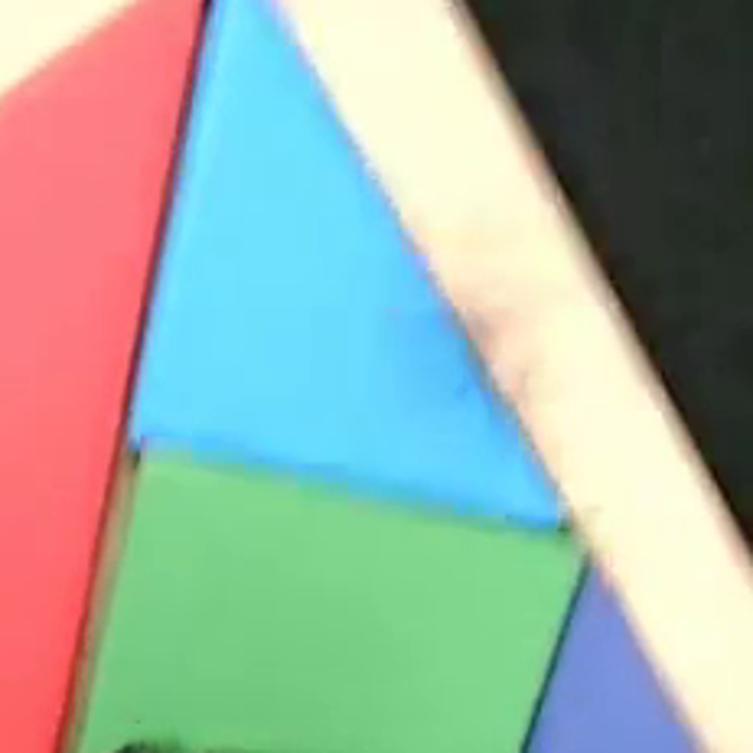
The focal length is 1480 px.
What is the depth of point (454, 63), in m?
0.098
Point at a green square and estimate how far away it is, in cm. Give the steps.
Location: (343, 643)
Endpoints: (111, 583), (528, 722)
Span in the image = √((528 − 111)² + (722 − 583)²) = 440 px
Physical span ≈ 3.5 cm
Distance = focal length × physical span ÷ span in the image = 1480 × 3.5 ÷ 440 = 11.8 cm
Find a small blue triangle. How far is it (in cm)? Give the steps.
Location: (308, 350)
Endpoints: (137, 382), (403, 230)
Span in the image = √((403 − 137)² + (382 − 230)²) = 306 px
Physical span ≈ 2.2 cm
Distance = focal length × physical span ÷ span in the image = 1480 × 2.2 ÷ 306 = 10.6 cm
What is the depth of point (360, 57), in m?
0.099
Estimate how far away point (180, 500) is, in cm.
11.3
